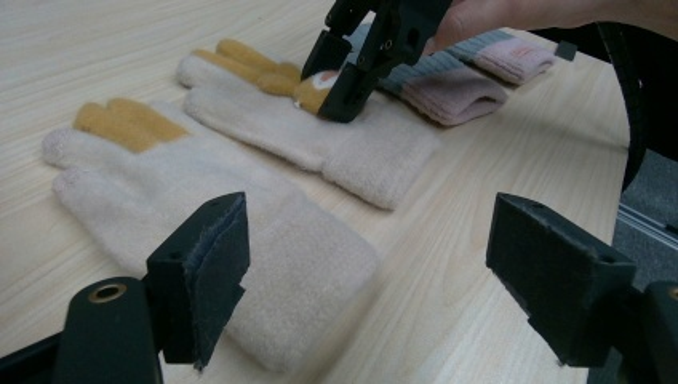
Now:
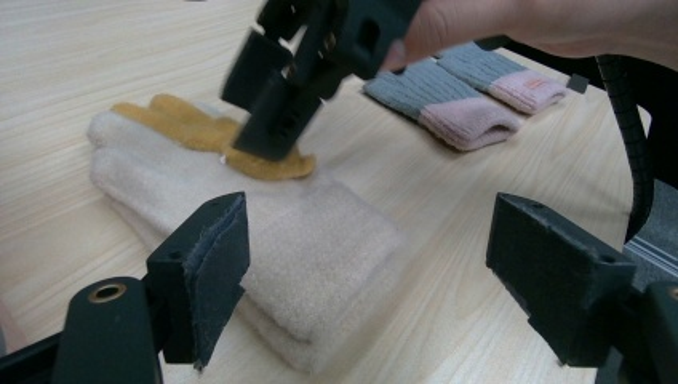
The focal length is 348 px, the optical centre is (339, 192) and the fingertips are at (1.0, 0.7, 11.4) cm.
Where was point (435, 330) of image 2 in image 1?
[422, 320]
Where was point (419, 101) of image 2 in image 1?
[401, 75]
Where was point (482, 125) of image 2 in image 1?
[467, 98]
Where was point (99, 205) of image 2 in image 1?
[47, 204]
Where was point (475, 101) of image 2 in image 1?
[460, 73]
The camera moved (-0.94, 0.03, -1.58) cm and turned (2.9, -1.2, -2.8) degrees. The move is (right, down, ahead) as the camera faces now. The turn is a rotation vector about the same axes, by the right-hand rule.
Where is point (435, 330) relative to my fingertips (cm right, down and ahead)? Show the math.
Match in image 1: (422, 320)
Lens distortion: small
Corrected for the turn = (422, 320) rotated by (-2.9, 1.2, 2.8) degrees = (425, 345)
Parallax in y = 345 - 330 = 15 px
Pixels from centre = 345 - 192 = 153 px
Depth = (focal length * move down - pixels from centre * move ahead) / parallax = (348 * 0.03 - 153 * (-1.58)) / 15 = (10.44 - (-241.74)) / 15 = 252.18 / 15 = 16.8 cm
Right of the camera = (x - centre x) * depth / focal length = (435 - 339) * 16.8 / 348 = 4.6 cm
Down from the camera = (y - centre y) * depth / focal length = (330 - 192) * 16.8 / 348 = 6.7 cm
Offset = (right, down, depth) - fingertips = (4.6, 6.7, 16.8) - (1.0, 0.7, 11.4) = (3.6, 6.0, 5.4) cm
Between the fingers? no
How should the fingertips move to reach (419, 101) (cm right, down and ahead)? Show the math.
Match in image 1: (401, 75)
Lens distortion: small
Corrected for the turn = (401, 75) rotated by (-2.9, 1.2, 2.8) degrees = (413, 97)
Parallax in x = 413 - 419 = -6 px, too small to triangulate
Estimated depth ≈ 30.5 cm
Right of the camera = (x - centre x) * depth / focal length = (419 - 339) * 30.5 / 348 = 7.0 cm
Down from the camera = (y - centre y) * depth / focal length = (101 - 192) * 30.5 / 348 = -8.0 cm
Offset = (right, down, depth) - fingertips = (7.0, -8.0, 30.5) - (1.0, 0.7, 11.4) = (6.0, -8.7, 19.1) cm
Between the fingers? no
